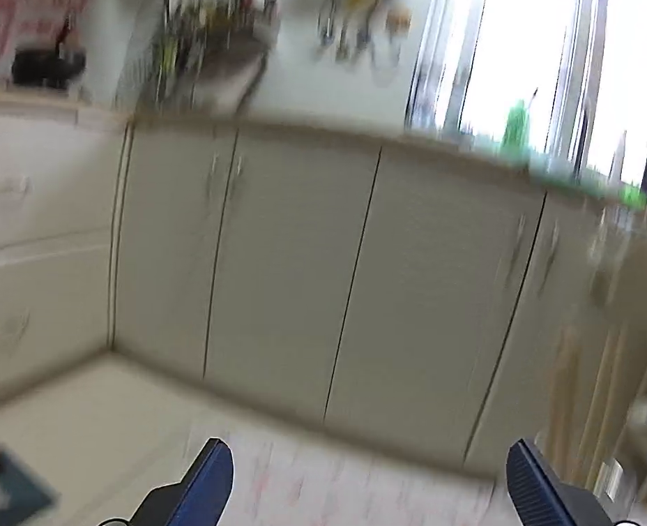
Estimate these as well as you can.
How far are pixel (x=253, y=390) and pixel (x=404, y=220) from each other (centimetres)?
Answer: Roughly 60.3 centimetres.
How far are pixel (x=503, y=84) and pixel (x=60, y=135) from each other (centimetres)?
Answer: Roughly 145.8 centimetres.
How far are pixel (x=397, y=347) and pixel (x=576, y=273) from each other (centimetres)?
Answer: Roughly 44.3 centimetres.
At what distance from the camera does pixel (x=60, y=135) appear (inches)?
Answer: Roughly 36.0 inches.
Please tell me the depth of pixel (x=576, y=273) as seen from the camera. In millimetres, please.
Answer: Roughly 803 millimetres.
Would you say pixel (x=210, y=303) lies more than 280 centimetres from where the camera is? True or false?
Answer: False.
